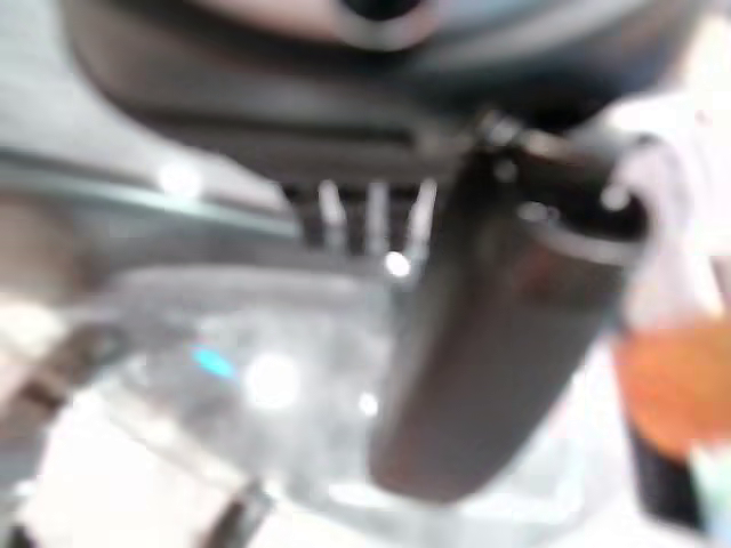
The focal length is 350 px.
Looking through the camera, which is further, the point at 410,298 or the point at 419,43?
the point at 410,298

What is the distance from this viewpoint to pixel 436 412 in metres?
0.073

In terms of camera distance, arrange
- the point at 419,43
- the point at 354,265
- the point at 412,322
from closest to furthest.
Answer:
the point at 419,43 < the point at 412,322 < the point at 354,265

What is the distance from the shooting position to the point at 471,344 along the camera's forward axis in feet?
0.198

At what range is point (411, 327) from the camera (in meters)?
0.070

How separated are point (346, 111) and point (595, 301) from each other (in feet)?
0.154

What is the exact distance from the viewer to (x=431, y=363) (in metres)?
0.067

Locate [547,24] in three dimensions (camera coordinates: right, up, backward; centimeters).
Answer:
(2.9, 4.7, -6.1)

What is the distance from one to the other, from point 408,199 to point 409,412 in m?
0.055

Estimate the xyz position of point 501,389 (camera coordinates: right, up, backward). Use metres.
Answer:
(0.022, -0.019, -0.065)

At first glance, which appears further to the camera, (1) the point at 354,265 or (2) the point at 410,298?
(1) the point at 354,265

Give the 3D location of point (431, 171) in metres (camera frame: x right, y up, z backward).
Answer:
(0.009, 0.021, -0.063)

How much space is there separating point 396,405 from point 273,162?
0.188 ft

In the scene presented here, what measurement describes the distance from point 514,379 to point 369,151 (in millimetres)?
48

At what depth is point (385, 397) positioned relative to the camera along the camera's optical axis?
8.3cm

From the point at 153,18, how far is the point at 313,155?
4.3cm

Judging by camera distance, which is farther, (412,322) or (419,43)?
(412,322)

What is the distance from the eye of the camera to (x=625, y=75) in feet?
0.165

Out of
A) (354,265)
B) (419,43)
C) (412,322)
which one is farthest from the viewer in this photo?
(354,265)

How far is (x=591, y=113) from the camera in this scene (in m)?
0.053

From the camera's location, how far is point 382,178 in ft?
0.229

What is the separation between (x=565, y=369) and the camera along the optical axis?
6.1 centimetres

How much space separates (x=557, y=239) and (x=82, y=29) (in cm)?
6.8
